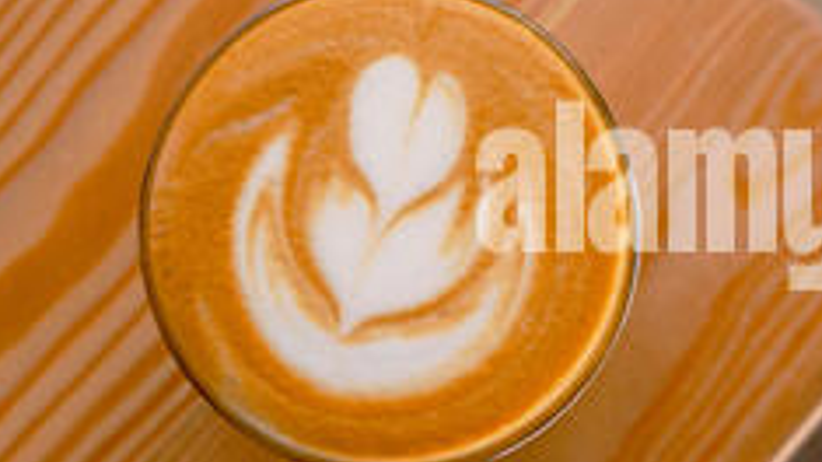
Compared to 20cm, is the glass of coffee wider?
no
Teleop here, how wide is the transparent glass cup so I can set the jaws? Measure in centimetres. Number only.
8.4
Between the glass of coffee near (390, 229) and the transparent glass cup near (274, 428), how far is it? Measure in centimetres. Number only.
3.9
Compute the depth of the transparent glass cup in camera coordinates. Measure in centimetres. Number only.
34.1
